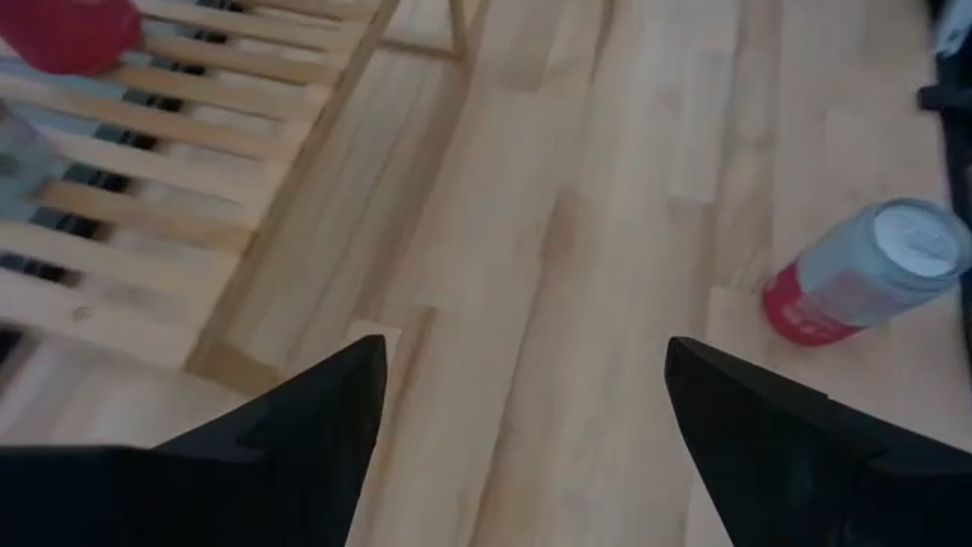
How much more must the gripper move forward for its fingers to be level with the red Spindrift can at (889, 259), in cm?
17.3
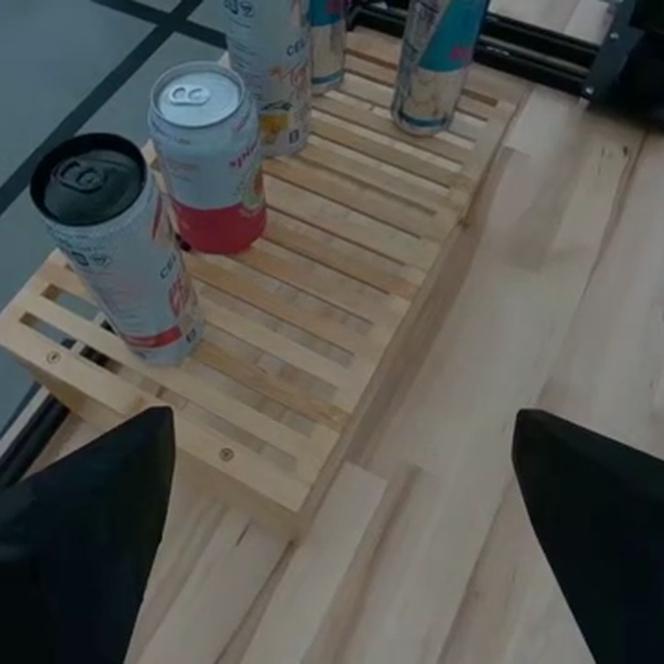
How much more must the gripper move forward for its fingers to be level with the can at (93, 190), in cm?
18.4
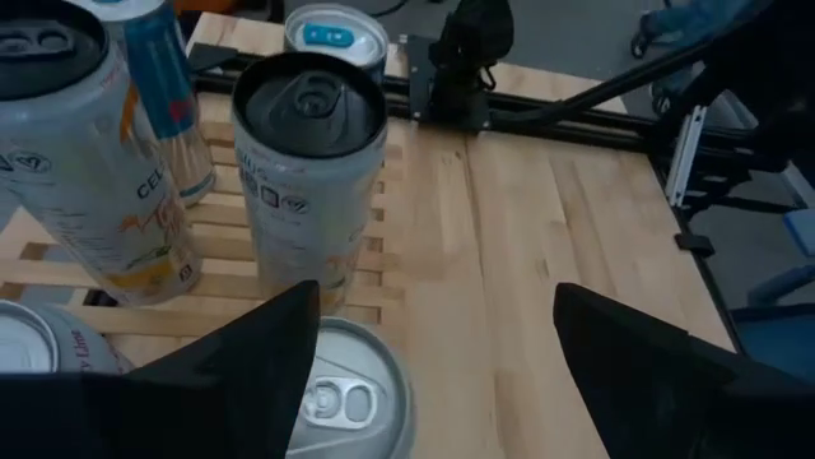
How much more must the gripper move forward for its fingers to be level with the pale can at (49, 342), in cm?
0.7
